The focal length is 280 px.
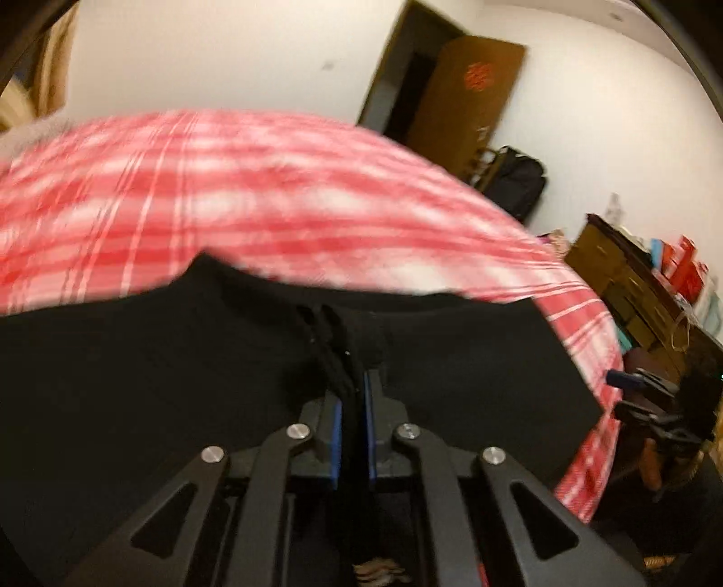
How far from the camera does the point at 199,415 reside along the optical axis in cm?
10.6

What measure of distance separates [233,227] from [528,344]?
29.6 cm

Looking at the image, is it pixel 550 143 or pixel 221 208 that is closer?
pixel 221 208

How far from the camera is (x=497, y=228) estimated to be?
0.51 metres

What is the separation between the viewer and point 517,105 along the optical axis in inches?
58.96

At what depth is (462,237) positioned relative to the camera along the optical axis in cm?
37.8

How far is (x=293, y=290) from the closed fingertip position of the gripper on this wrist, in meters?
0.07

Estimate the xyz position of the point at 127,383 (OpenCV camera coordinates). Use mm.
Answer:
(-111, 36, 99)

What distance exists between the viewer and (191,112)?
0.72 m

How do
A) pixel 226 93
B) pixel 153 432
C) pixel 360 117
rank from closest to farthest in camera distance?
pixel 153 432, pixel 226 93, pixel 360 117

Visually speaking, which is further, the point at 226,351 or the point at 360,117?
the point at 360,117

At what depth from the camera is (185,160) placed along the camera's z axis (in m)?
0.33

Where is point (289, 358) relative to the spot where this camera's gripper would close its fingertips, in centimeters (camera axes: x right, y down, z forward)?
(-3.3, -0.9, 0.9)

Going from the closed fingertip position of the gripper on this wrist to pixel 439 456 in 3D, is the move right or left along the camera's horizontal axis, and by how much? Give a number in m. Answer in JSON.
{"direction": "right", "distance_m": 0.024}

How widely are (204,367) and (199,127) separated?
715 millimetres

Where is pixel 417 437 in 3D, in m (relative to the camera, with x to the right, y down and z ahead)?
(0.019, 0.038, 0.075)

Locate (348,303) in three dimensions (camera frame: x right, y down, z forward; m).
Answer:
(-0.004, -0.004, 0.185)

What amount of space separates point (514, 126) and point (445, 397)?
8.001 ft

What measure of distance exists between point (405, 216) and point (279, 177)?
0.18 metres

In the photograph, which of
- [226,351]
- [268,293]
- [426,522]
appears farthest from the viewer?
[268,293]

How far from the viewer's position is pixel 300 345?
14.6 cm

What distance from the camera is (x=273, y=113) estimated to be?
94.6cm

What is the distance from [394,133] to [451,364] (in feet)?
13.21

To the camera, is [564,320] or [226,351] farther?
[564,320]

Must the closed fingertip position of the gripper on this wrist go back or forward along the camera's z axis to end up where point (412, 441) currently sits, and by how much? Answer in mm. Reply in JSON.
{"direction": "back", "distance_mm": 57}

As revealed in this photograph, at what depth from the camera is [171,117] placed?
24.04 inches

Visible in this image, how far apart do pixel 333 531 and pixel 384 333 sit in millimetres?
118
